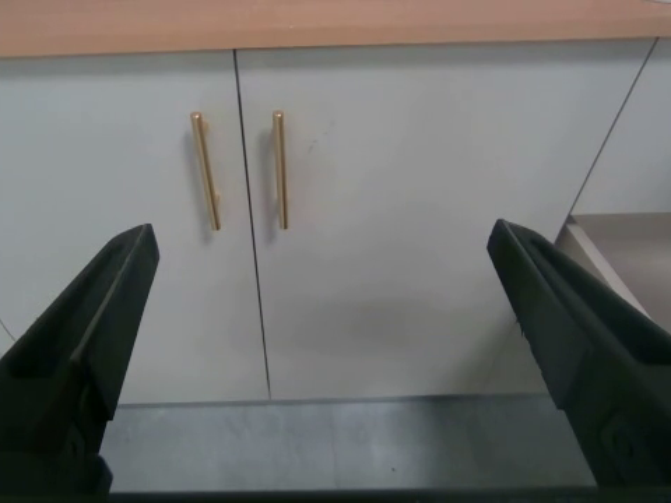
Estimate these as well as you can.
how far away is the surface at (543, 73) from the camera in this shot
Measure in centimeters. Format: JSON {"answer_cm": 45.2}
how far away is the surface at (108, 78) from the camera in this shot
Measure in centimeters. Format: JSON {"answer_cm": 39.4}
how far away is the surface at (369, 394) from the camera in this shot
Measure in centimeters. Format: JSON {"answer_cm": 83.9}
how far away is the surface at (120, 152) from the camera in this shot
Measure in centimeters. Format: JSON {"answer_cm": 44.7}
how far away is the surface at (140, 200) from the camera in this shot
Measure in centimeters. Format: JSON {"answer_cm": 48.8}
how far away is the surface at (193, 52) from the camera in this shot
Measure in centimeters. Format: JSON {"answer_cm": 39.1}
